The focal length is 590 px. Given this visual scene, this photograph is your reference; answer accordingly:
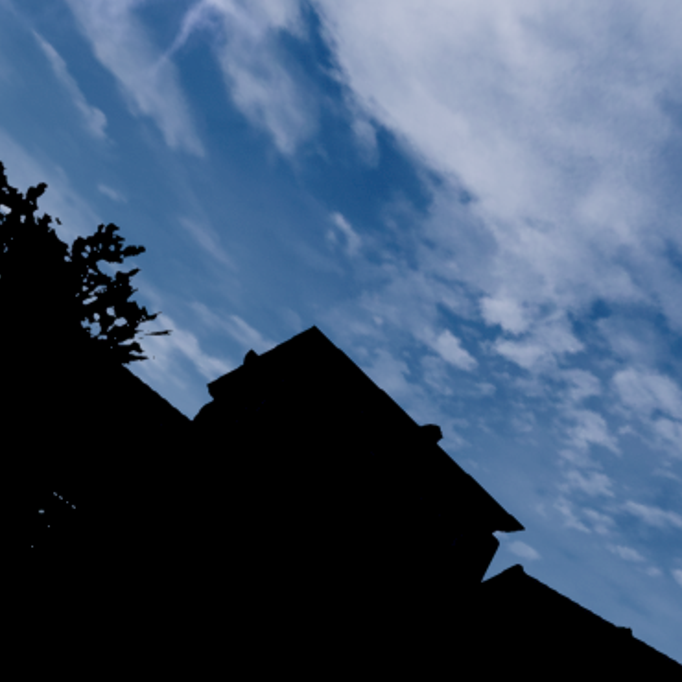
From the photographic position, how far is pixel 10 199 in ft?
32.3

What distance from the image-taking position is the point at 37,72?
82.6 meters

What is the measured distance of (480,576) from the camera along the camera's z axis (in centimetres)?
2182

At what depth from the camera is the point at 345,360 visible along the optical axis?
2052 centimetres
